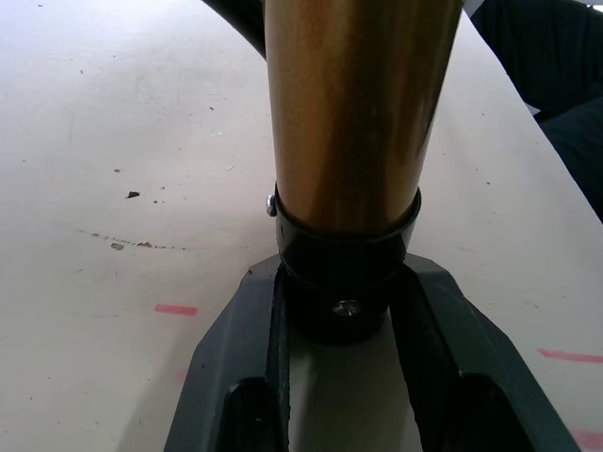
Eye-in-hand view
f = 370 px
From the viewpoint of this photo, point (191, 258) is 4 in away.
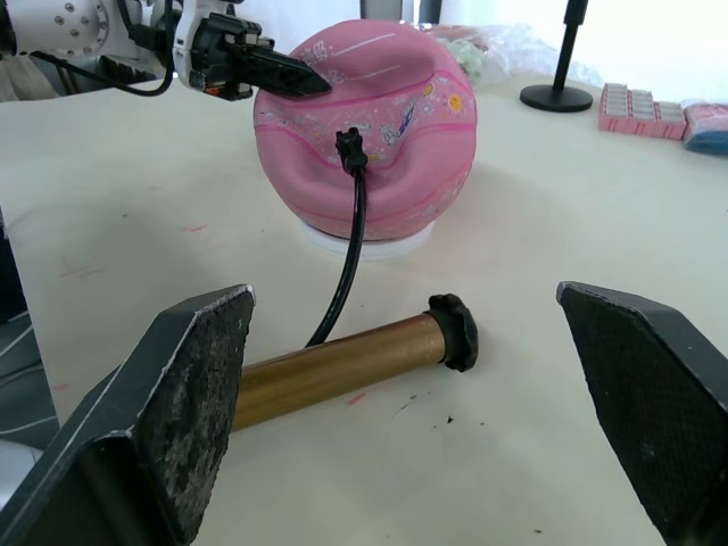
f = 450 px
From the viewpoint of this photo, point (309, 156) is 13 in away.
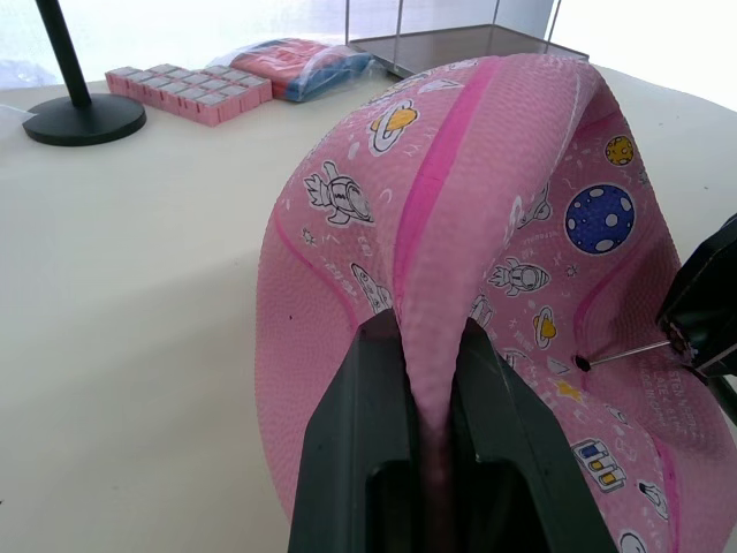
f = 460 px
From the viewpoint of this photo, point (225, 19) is 23 in away.
